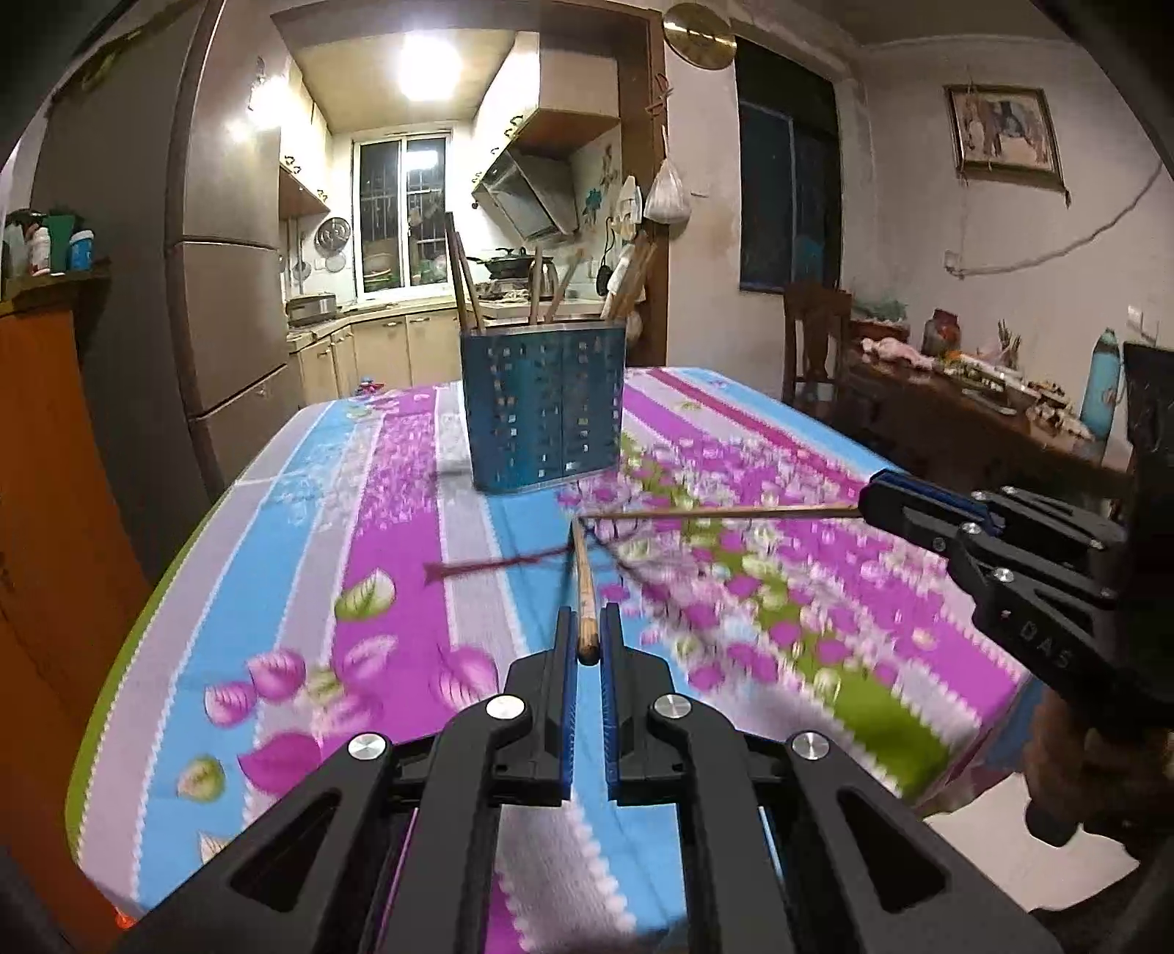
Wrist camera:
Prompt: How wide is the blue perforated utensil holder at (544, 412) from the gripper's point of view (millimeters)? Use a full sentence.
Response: The blue perforated utensil holder at (544, 412) has a width of 140 mm.

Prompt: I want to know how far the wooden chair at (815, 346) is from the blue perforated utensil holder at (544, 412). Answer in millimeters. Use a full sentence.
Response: Measured in 3D, the distance from the wooden chair at (815, 346) to the blue perforated utensil holder at (544, 412) is 1983 mm.

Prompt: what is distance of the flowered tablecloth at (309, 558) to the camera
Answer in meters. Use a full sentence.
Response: The distance between the lens and the flowered tablecloth at (309, 558) is 0.304 m.

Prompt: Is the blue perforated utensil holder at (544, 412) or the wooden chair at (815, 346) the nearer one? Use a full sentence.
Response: In the comparison between the blue perforated utensil holder at (544, 412) and the wooden chair at (815, 346), the closer to the camera is the blue perforated utensil holder.

